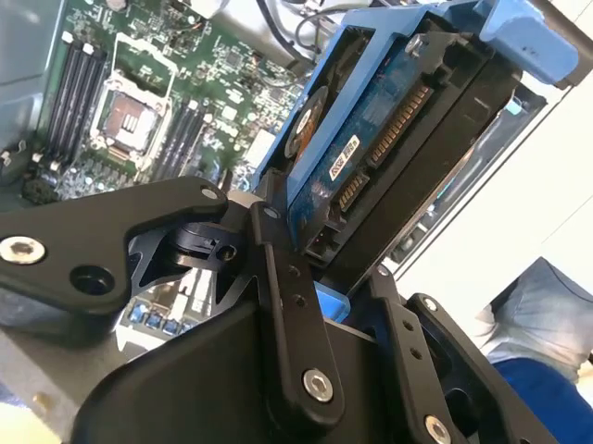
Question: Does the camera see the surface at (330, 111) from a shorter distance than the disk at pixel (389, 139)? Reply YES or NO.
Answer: NO

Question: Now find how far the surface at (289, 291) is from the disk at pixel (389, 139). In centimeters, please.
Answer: about 5.2 cm

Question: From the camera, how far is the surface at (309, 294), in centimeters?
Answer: about 8.8 cm

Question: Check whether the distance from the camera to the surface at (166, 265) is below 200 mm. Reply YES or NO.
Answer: YES

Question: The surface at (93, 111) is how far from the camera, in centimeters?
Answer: about 42.3 cm

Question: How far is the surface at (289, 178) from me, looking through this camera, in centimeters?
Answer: about 15.2 cm

